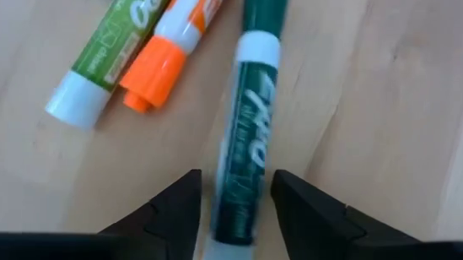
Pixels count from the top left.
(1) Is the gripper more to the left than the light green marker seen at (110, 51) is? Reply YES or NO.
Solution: NO
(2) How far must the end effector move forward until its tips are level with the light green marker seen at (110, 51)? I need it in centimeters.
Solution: approximately 1.0 cm
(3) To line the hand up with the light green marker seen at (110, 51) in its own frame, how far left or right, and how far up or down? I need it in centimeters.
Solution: left: 4.9 cm and up: 4.9 cm
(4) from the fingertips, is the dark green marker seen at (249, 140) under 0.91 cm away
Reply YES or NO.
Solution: NO
